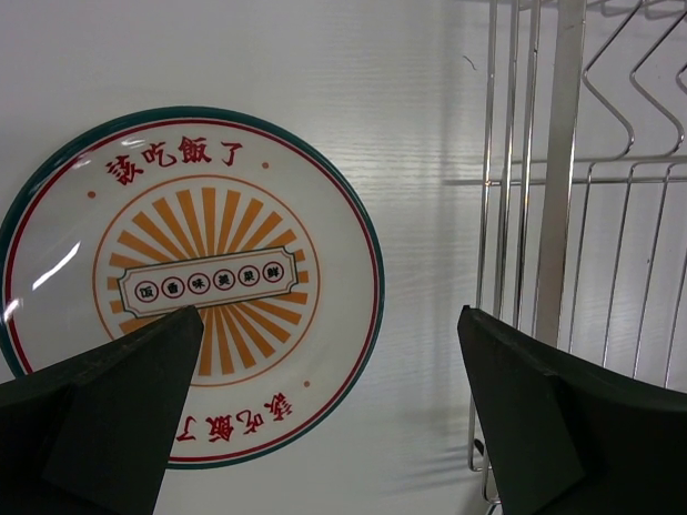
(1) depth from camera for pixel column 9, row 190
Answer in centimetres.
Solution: The camera is 22.0 cm from pixel column 9, row 190.
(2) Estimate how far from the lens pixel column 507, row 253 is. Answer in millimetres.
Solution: Approximately 292 mm.
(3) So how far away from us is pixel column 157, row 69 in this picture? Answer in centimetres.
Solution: That's 22.5 cm.
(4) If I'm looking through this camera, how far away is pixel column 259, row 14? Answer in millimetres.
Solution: I'd estimate 232 mm.
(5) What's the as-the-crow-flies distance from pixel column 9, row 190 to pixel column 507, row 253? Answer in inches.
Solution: About 11.5 in.
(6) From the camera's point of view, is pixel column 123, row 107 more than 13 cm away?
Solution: yes
